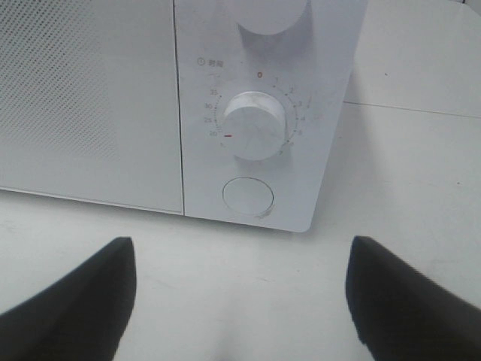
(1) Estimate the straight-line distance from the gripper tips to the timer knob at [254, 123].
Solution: 4.0 inches
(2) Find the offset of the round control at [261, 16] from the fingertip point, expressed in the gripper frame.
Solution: right 0.4 inches, up 2.9 inches, forward 3.3 inches
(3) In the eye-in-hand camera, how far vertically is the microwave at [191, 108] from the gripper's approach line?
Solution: up 1.0 inches
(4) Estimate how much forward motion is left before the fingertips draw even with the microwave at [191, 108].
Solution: 4.8 inches
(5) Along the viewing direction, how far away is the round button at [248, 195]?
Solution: 10.3 inches
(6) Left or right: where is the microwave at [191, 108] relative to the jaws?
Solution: left
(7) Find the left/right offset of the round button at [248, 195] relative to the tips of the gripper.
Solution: right 0.3 inches
